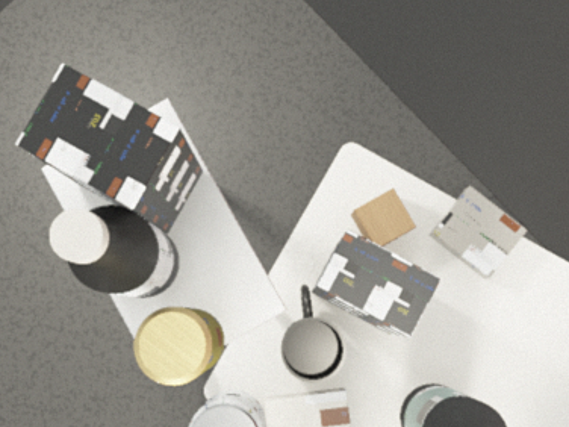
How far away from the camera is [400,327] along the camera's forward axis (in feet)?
2.620

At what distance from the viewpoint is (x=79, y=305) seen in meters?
0.966

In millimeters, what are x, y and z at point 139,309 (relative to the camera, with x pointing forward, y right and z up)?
(694, -121, -80)

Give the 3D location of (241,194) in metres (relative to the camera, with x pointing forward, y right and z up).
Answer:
(0.982, -0.051, 0.022)

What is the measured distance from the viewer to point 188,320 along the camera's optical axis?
56.0 centimetres

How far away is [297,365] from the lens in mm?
953

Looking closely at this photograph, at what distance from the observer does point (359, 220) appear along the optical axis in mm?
931

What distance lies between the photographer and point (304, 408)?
2.998 feet

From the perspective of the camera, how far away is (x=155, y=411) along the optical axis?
0.951m

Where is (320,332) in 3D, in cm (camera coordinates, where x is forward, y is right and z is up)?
(95.7, 4.1, -13.7)

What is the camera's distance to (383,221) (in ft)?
3.039

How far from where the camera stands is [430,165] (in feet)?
3.237

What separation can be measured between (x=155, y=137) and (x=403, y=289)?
348 mm
